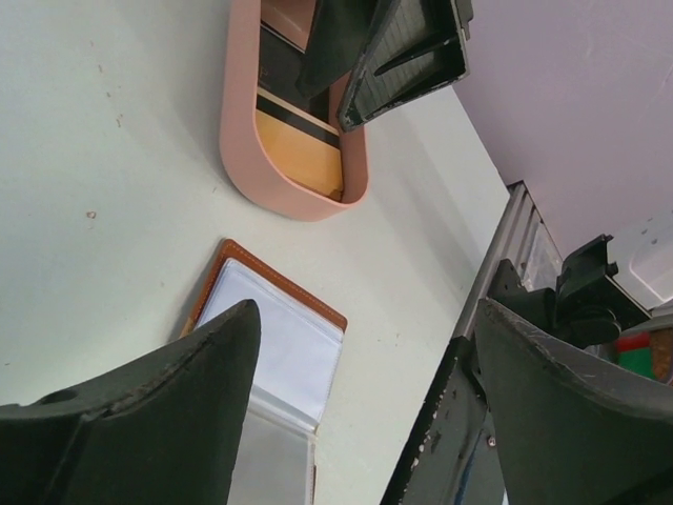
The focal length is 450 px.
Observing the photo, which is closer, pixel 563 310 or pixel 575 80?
pixel 563 310

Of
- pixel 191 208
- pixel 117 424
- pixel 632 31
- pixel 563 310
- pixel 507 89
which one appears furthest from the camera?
pixel 507 89

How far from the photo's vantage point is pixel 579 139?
0.639 metres

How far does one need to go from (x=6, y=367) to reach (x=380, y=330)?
0.768ft

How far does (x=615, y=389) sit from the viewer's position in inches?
2.77

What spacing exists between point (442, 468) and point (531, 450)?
295mm

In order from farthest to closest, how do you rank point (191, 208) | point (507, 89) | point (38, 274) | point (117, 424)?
point (507, 89) → point (191, 208) → point (38, 274) → point (117, 424)

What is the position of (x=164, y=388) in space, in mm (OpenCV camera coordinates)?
(-30, 24, 82)

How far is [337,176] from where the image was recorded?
33.2 cm

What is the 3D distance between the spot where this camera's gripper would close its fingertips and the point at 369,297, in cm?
20.7

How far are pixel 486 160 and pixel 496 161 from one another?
0.099 metres

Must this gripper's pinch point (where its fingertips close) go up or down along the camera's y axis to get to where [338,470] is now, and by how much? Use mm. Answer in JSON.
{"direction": "down", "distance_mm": 119}

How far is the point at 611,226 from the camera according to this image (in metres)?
0.683

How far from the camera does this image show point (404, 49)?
0.831 feet

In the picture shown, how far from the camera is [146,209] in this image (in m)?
0.246

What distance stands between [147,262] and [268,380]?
90 mm

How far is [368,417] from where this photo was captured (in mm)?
316

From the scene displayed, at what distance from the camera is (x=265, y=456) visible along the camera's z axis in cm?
23.4

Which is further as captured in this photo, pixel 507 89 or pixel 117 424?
pixel 507 89

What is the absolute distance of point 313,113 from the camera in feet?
1.154

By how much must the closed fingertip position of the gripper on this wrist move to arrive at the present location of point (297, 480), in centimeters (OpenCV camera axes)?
(-3.1, 10.1, 8.9)

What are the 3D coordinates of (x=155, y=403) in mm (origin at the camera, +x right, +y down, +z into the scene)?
(-30, 25, 78)

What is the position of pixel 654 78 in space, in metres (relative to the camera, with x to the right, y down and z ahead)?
(0.417, -0.228, 0.557)

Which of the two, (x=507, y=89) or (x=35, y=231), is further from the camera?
(x=507, y=89)

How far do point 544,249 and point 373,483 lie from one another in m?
0.507

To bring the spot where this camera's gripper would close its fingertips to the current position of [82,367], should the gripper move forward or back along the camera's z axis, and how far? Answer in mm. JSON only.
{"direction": "forward", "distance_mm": 55}

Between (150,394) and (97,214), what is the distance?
177 millimetres
